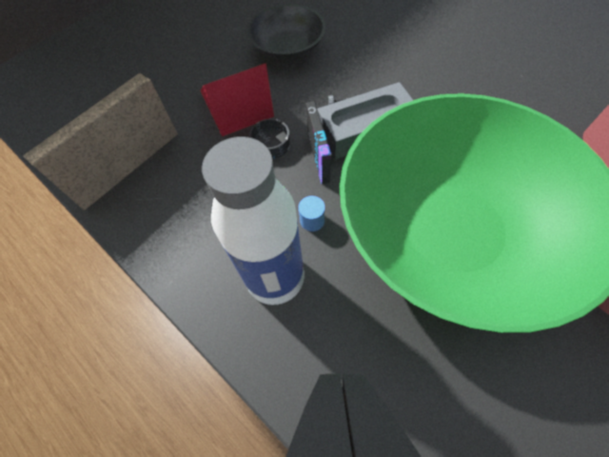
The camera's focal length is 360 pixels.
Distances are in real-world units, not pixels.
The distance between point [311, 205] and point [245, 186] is 13.2 centimetres.
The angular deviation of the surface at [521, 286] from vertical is 51 degrees.
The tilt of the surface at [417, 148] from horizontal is 45 degrees.
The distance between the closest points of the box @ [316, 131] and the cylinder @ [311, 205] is 2.6 centimetres.
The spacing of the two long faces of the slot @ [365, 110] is 2.1 centimetres.
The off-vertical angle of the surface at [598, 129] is 0 degrees.
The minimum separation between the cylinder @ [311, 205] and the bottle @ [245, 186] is 2.3 centimetres.
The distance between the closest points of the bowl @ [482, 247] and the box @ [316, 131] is 1.9 centimetres.
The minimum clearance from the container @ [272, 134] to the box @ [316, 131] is 1.8 centimetres.
